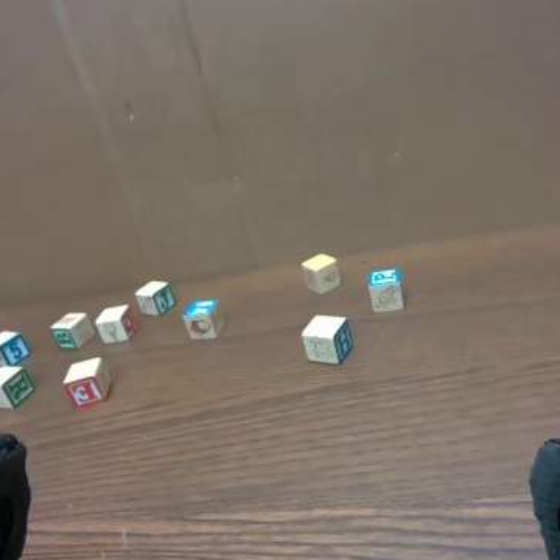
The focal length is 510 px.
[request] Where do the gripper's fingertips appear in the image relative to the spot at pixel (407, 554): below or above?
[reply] The gripper's fingertips appear above the spot at pixel (407, 554) in the image.
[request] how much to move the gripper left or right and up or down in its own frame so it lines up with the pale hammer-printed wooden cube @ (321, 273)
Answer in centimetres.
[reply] The gripper should go 2.9 centimetres to the right and 14.9 centimetres down.
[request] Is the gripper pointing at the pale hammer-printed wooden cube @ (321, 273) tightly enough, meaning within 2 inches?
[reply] No.
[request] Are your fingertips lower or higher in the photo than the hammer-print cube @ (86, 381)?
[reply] The fingertips are lower in the photo.
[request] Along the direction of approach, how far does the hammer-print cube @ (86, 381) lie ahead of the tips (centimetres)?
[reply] Roughly 30.1 centimetres ahead of the tips.
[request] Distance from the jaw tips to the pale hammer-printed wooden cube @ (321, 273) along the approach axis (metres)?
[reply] Estimated 0.423 metres.
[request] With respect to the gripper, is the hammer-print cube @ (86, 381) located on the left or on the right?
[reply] My answer: left.
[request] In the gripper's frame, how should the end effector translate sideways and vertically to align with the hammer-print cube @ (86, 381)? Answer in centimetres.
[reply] The in-plane displacement from the gripper axis to the hammer-print cube @ (86, 381) amounts to 18.7 centimetres to the left and 20.2 centimetres down.
